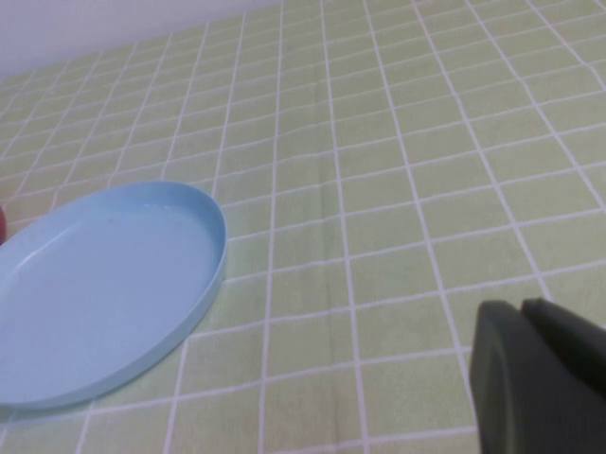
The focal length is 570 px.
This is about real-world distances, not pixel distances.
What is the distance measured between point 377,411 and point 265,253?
0.444 feet

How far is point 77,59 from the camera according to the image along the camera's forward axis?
30.94 inches

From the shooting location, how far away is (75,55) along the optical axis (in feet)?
2.642

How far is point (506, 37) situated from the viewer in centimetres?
49.7

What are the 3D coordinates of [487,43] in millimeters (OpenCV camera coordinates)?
(160, -168, 497)

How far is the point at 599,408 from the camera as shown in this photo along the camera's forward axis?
7.5 centimetres

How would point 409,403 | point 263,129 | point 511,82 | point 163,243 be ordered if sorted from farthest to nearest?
point 263,129, point 511,82, point 163,243, point 409,403

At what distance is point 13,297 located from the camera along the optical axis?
396mm

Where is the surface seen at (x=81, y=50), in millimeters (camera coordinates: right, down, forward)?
(-303, -261, 801)

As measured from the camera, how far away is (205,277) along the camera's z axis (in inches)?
14.16

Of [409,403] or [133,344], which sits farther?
[133,344]

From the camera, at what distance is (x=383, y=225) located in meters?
0.356

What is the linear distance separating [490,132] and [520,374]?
343 millimetres

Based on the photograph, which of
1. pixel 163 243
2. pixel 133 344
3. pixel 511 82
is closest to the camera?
pixel 133 344

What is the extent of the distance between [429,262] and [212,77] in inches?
14.87

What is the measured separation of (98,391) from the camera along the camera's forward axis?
30.6 centimetres

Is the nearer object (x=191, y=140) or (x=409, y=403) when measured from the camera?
(x=409, y=403)

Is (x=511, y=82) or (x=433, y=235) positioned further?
(x=511, y=82)

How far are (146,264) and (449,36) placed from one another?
0.343m

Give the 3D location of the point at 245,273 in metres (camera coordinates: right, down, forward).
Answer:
(-0.034, 0.022, 0.355)

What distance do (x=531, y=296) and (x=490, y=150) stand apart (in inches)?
5.05

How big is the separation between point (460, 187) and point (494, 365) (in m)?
0.275

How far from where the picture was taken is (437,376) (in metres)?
0.271
